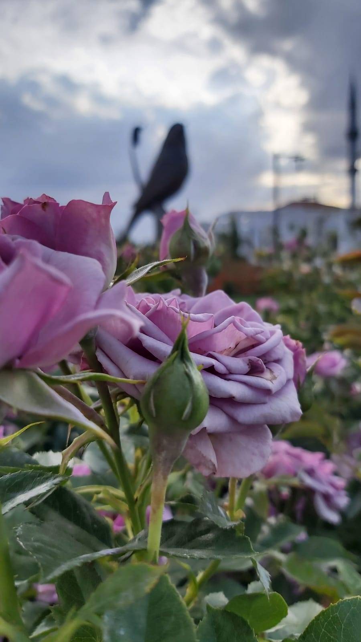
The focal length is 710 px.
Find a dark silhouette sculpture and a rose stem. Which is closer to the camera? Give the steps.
Dark silhouette sculpture: at (161, 175), depth: about 163.9 cm
Rose stem: at (113, 433), depth: about 25.1 cm
Depths: 25.1 < 163.9
Closer: rose stem
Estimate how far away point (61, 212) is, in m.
0.23
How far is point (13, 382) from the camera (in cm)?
20.3
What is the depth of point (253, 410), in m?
0.24
